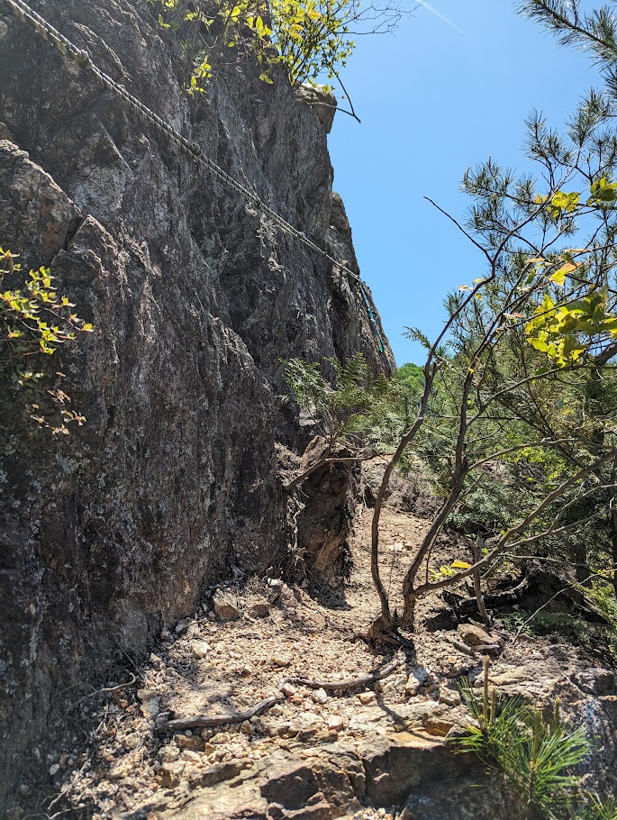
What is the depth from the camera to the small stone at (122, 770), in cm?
245.9
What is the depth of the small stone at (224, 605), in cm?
388.1
